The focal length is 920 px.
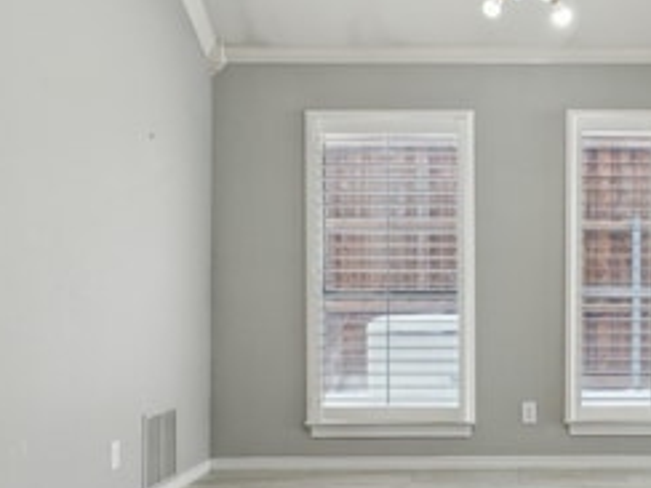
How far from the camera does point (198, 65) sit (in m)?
6.00

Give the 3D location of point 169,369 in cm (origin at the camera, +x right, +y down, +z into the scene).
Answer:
(-83, 71, 540)

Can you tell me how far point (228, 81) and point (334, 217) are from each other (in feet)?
3.65

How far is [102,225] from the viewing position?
455cm

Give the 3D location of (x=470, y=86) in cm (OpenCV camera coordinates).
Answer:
(95, -101, 591)

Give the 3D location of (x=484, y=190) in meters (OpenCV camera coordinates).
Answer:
(1.03, -0.34, 5.85)

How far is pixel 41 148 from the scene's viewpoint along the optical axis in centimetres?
403

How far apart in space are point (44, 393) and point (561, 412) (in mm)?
3142

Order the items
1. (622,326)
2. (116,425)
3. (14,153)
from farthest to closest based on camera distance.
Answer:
(622,326), (116,425), (14,153)

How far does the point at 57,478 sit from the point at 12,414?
0.50 metres

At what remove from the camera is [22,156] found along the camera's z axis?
3.88 metres

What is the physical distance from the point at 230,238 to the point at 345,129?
1.02m

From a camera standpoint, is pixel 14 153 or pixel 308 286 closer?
pixel 14 153

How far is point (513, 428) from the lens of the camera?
5755 millimetres

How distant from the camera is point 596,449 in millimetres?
5641

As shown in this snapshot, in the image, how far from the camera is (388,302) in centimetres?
594

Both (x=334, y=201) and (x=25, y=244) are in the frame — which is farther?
(x=334, y=201)

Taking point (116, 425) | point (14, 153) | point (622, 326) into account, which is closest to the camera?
point (14, 153)

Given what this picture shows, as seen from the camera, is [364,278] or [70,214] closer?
[70,214]

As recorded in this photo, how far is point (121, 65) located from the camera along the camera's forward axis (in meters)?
4.82

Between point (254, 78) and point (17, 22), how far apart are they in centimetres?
242

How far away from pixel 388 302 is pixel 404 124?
3.78ft

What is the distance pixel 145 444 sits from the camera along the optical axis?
504 centimetres
